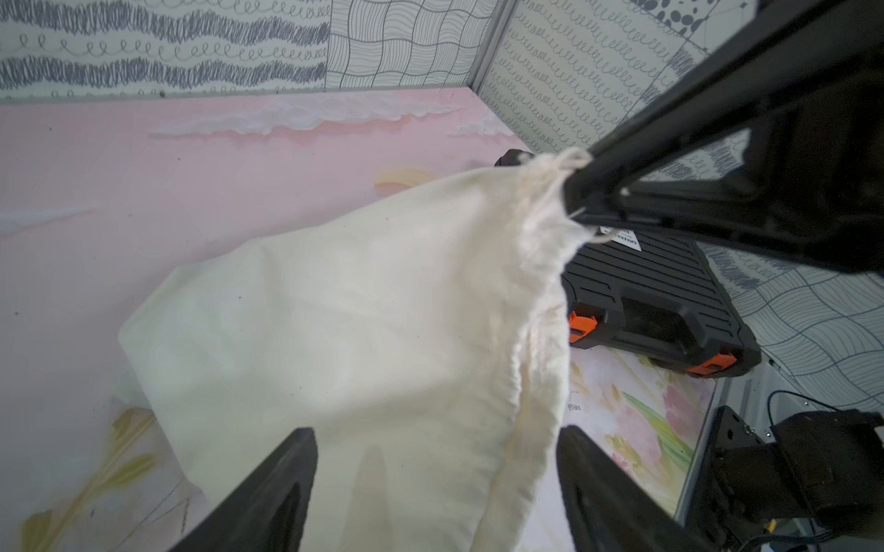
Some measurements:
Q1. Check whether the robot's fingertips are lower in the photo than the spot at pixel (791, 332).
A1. yes

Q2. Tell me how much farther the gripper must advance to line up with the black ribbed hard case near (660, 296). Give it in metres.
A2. 0.280

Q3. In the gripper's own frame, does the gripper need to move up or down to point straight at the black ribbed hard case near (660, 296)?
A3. down

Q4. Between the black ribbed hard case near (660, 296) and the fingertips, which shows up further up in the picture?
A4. the black ribbed hard case near (660, 296)

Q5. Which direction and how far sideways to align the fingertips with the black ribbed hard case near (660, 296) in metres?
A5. right 0.290

